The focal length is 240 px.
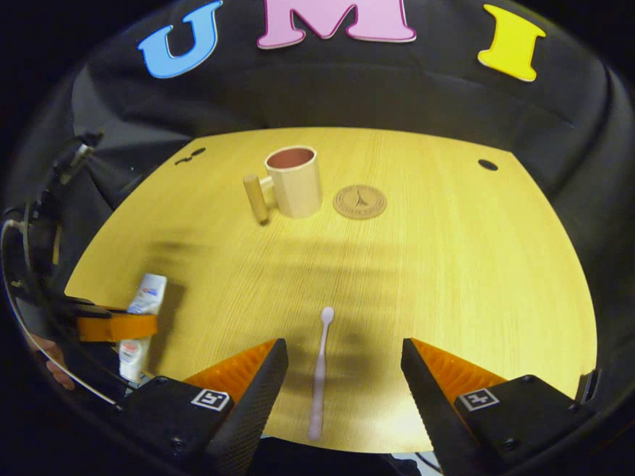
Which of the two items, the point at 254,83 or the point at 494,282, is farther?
the point at 254,83

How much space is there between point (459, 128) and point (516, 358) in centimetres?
62.7

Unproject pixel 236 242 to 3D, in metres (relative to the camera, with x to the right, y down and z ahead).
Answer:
(-0.131, 0.007, 0.359)

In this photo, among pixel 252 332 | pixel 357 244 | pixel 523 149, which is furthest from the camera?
pixel 523 149

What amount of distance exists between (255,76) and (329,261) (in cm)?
60.1

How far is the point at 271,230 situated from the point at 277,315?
0.158m

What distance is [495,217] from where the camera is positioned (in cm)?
33.6

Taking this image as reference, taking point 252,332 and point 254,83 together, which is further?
point 254,83

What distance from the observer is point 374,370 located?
8.37 inches

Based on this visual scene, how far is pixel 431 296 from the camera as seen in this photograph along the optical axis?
263 millimetres

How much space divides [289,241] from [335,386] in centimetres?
23.6

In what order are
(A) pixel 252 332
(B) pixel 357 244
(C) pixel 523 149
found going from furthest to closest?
(C) pixel 523 149
(B) pixel 357 244
(A) pixel 252 332

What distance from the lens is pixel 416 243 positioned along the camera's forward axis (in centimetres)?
32.1

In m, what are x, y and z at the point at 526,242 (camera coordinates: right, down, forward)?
(0.373, 0.006, 0.291)

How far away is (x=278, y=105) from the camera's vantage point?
55.8 centimetres

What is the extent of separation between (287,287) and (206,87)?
0.713 m

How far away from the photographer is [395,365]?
213 mm

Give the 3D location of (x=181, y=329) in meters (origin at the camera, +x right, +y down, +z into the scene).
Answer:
(-0.197, 0.144, 0.266)

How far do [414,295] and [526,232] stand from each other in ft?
0.954

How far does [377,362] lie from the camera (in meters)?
0.218

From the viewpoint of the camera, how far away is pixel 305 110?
0.564m

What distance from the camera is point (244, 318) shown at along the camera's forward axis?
27.3 centimetres

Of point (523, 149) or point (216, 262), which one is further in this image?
point (523, 149)
